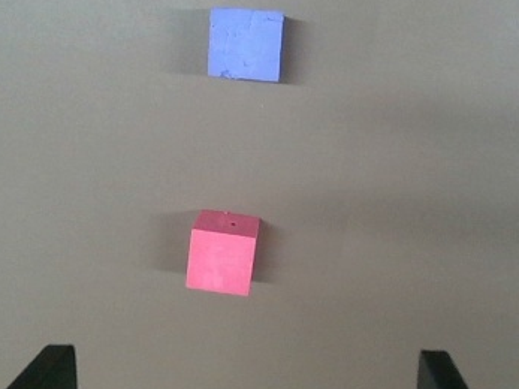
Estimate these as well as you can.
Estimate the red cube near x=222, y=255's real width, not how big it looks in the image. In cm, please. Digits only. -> 6.3
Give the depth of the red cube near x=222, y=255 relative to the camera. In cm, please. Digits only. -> 54.0
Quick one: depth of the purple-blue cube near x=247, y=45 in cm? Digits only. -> 49.7
